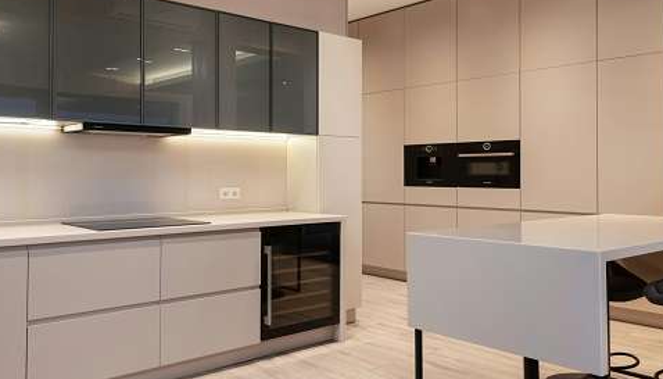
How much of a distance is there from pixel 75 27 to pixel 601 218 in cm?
298

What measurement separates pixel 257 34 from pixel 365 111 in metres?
2.81

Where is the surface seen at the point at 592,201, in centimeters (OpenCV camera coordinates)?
(205, 9, 467)

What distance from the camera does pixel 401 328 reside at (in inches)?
174

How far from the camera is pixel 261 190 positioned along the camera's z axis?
4348 millimetres

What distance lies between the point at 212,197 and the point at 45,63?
1487 mm

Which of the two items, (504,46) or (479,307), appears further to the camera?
(504,46)

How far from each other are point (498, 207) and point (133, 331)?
340cm

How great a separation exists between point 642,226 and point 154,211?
2749mm

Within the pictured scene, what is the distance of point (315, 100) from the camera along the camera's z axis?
422 cm

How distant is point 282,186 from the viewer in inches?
177

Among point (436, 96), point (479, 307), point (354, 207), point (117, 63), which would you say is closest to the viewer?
point (479, 307)

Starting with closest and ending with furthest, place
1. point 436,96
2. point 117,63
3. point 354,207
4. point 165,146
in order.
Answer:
point 117,63 < point 165,146 < point 354,207 < point 436,96

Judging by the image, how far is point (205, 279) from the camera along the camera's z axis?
10.9 feet

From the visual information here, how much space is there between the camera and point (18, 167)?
10.4 ft

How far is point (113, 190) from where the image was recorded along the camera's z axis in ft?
11.6

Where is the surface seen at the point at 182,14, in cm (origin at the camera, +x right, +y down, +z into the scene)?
(-90, -105, 346)

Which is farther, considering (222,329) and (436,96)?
(436,96)

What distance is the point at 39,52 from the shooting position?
289 centimetres

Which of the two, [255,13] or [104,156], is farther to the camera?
[255,13]

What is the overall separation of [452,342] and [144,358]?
80.8 inches

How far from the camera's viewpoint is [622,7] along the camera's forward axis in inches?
177

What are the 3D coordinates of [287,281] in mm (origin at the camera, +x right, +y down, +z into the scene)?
(-280, 579, 3734)
